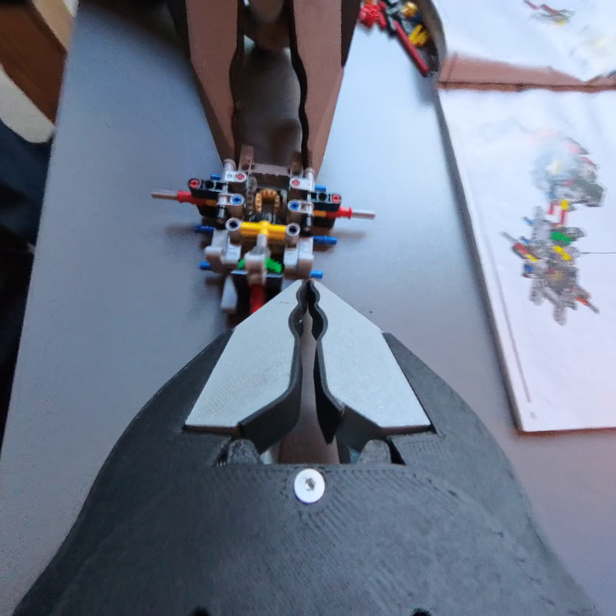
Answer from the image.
**Question:** Check which of pixel (132, 556) and pixel (46, 207) is farther from the camera.
**Answer:** Pixel (46, 207)

**Question:** Check which of pixel (424, 14) and pixel (29, 417) is farther from the camera.
**Answer:** Pixel (424, 14)

**Question:** Check which of pixel (20, 502) and pixel (367, 419) is farther from the camera.
**Answer:** Pixel (20, 502)

**Question:** For this image, determine the depth of pixel (355, 377).
**Answer:** About 7.8cm

**Question:** Could you tell me how far apart pixel (132, 556) and pixel (20, 502) really are?
**Answer:** About 14.7cm

**Question:** How far would I have to move to get from pixel (46, 207) to pixel (424, 14) in a straight line?
**Answer:** About 33.3cm

